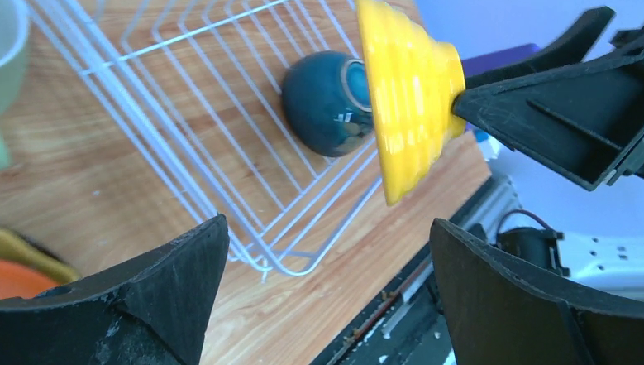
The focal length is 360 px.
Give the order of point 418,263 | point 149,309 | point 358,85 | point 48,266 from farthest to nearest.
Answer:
point 418,263 > point 358,85 > point 48,266 > point 149,309

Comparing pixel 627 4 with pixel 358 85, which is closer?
pixel 358 85

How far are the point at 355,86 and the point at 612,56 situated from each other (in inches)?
9.28

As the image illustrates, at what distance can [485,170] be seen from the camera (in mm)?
716

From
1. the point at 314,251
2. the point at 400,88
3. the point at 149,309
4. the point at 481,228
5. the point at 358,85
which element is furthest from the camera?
the point at 481,228

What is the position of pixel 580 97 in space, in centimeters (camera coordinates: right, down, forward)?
(12.9, -4.2, 17.2)

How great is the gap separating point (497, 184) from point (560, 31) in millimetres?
309

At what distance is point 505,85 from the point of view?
0.177 meters

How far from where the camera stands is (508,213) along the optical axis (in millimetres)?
730

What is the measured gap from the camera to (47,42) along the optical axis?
290mm

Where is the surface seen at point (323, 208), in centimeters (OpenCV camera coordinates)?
(0.2, 3.1, 42.1)

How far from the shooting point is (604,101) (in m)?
0.171

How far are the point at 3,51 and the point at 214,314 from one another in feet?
0.781

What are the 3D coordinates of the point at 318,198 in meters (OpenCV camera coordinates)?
(-0.004, 0.018, 0.423)

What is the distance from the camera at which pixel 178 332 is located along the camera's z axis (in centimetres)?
10.0

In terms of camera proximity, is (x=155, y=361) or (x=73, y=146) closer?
(x=155, y=361)

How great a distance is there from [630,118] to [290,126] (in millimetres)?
317

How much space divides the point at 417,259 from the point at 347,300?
0.506 feet

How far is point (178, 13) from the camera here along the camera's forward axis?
36.9 cm

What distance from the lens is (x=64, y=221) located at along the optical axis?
0.268m

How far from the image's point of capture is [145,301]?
82mm

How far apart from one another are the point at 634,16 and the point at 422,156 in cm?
64.1

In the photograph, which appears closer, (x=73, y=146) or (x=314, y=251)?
(x=73, y=146)
